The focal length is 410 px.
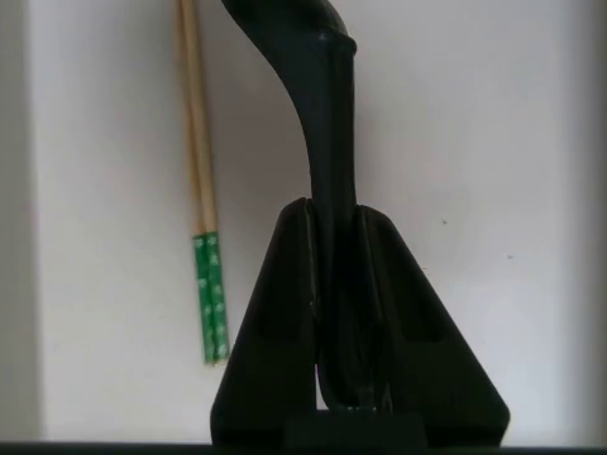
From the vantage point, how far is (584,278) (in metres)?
0.225

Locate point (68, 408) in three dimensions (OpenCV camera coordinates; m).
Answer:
(-0.136, 0.105, 0.239)

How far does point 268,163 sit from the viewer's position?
237 mm

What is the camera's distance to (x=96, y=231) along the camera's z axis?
0.240m

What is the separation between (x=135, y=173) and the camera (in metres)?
0.240

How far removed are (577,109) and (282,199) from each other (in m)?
0.168

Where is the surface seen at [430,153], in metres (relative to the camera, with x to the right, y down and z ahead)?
(0.071, -0.042, 0.232)

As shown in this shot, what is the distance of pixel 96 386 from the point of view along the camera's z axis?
23.9cm

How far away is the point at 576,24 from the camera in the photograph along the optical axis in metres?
0.219

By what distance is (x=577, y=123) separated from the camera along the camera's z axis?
0.223 metres

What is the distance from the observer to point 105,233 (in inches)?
9.44

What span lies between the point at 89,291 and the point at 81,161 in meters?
0.076

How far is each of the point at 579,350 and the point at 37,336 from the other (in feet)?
1.004

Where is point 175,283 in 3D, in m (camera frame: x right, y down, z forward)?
(-0.074, 0.032, 0.240)

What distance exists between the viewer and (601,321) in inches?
8.81

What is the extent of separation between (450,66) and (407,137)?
4.6cm

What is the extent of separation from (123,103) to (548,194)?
24.6 cm

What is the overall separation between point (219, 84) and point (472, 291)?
0.186 metres
